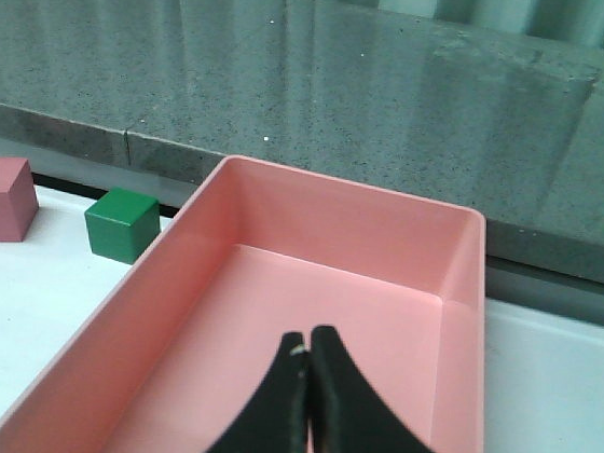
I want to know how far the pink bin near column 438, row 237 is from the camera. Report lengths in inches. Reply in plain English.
It's about 19 inches away.

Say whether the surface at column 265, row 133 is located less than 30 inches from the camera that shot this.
Yes

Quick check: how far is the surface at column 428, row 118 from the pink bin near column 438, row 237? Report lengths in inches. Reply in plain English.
It's about 8 inches.

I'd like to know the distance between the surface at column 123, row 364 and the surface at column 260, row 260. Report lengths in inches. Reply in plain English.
Roughly 7 inches in a straight line.

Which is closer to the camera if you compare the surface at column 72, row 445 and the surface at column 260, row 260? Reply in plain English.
The surface at column 72, row 445 is closest.

